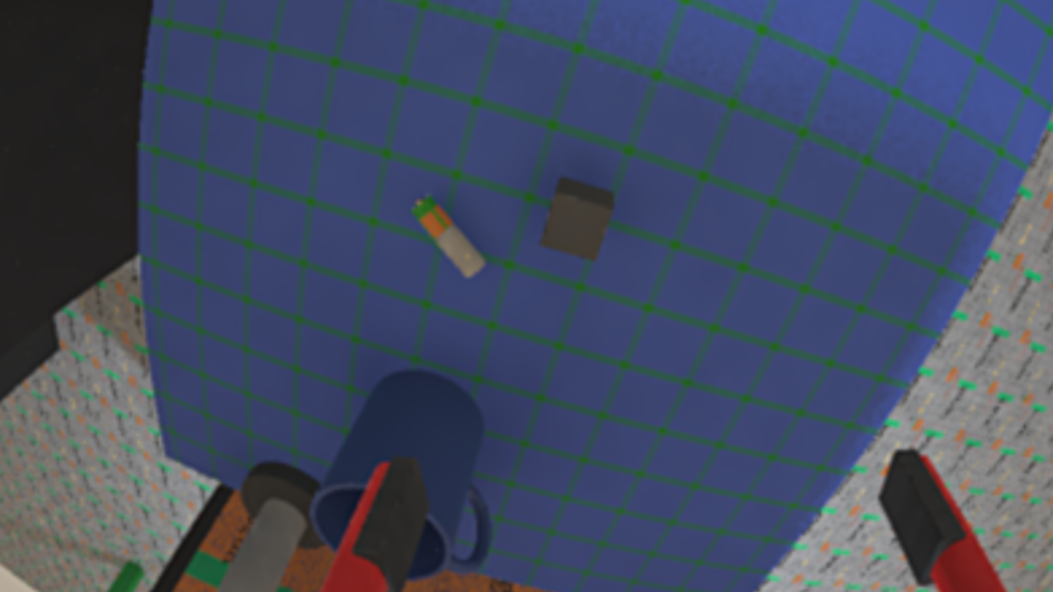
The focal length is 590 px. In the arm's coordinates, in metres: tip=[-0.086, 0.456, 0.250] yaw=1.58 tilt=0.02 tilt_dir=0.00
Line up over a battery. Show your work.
Battery: pixel (448, 235)
Where the gripper would land: (633, 195)
Error right in the picture ≈ -0.102 m
Error up in the picture ≈ -0.017 m
Picture right, in the arm's axes = (cos(yaw), sin(yaw)) = (cos(1.58), sin(1.58)) = (-0.009, 1.000)
Picture up, in the arm's axes = (-sin(yaw), cos(yaw)) = (-1.000, -0.009)
Move = error right × picture right + error up × picture up = -0.102 × (-0.009, 1.000) + (-0.017) × (-1.000, -0.009) = (0.018, -0.102) m
Target = tip + move = (-0.086, 0.456) + (0.018, -0.102) = (-0.068, 0.354) m
Length of the move = √(0.018² + (-0.102)²) = 0.104 m
Lined up before the move (within 0.02 m)? 0.104 ≥ 0.02, so no
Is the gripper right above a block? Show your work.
Block: pixel (577, 219)
Where the gripper would land: (633, 195)
Error right in the picture ≈ -0.029 m
Error up in the picture ≈ -0.003 m
Picture right, in the arm's axes = (cos(yaw), sin(yaw)) = (cos(1.58), sin(1.58)) = (-0.009, 1.000)
Picture up, in the arm's axes = (-sin(yaw), cos(yaw)) = (-1.000, -0.009)
Move = error right × picture right + error up × picture up = -0.029 × (-0.009, 1.000) + (-0.003) × (-1.000, -0.009) = (0.003, -0.029) m
Target = tip + move = (-0.086, 0.456) + (0.003, -0.029) = (-0.083, 0.427) m
Length of the move = √(0.003² + (-0.029)²) = 0.029 m
Lined up (within 0.02 m)? 0.029 ≥ 0.02, so no
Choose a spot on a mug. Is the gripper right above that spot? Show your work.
Mug: pixel (445, 456)
Where the gripper would land: (633, 195)
Error right in the picture ≈ -0.107 m
Error up in the picture ≈ -0.133 m
Picture right, in the arm's axes = (cos(yaw), sin(yaw)) = (cos(1.58), sin(1.58)) = (-0.009, 1.000)
Picture up, in the arm's axes = (-sin(yaw), cos(yaw)) = (-1.000, -0.009)
Move = error right × picture right + error up × picture up = -0.107 × (-0.009, 1.000) + (-0.133) × (-1.000, -0.009) = (0.134, -0.106) m
Target = tip + move = (-0.086, 0.456) + (0.134, -0.106) = (0.048, 0.350) m
Length of the move = √(0.134² + (-0.106)²) = 0.171 m
Lined up (within 0.02 m)? 0.171 ≥ 0.02, so no
